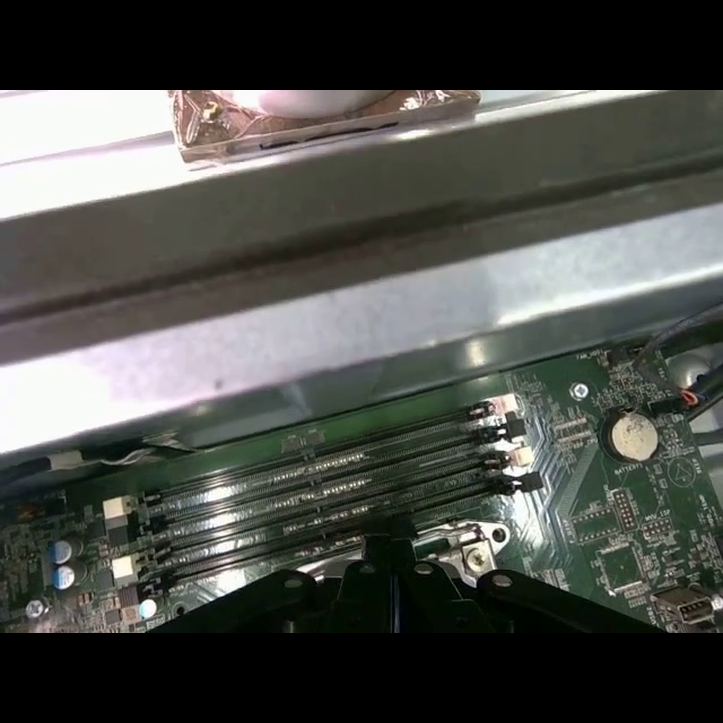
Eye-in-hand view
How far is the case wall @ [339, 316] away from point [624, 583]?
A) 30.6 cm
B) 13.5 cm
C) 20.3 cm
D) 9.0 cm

C) 20.3 cm

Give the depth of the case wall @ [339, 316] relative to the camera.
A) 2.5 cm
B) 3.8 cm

B) 3.8 cm

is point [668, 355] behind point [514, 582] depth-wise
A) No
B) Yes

B) Yes

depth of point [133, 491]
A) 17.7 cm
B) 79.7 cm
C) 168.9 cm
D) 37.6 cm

A) 17.7 cm

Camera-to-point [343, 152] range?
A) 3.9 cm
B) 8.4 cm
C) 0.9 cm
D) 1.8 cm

A) 3.9 cm

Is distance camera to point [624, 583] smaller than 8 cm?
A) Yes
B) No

B) No

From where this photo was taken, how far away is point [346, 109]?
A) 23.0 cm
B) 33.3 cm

A) 23.0 cm

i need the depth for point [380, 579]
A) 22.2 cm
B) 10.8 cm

B) 10.8 cm

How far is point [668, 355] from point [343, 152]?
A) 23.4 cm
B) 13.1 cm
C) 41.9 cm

A) 23.4 cm

